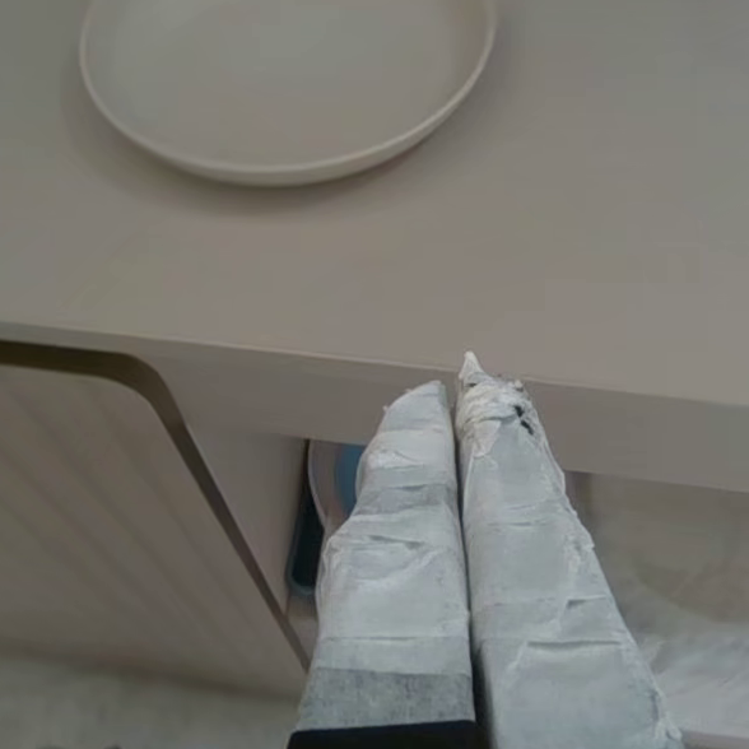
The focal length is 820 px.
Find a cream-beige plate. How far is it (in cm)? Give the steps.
Pixel: (277, 84)
Edge pixels: (87, 85), (473, 85)
Apparent size = 473 - 87 = 386 px
Actual size ~ 19.1 cm
Depth = focal length * actual size / apparent size = 820 * 19.1 / 386 = 40.6 cm
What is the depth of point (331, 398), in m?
0.376
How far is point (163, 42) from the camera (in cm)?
43.2
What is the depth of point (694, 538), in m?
0.748
